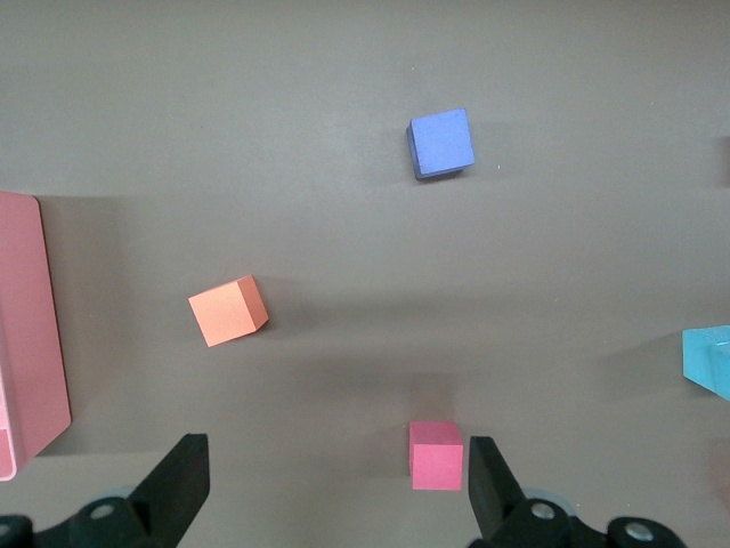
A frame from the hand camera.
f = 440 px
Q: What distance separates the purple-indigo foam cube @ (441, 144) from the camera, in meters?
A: 0.463 m
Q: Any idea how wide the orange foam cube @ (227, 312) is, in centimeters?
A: 7.8 cm
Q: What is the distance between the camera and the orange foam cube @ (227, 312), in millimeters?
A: 492 mm
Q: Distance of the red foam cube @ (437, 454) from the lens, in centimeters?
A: 51.7 cm
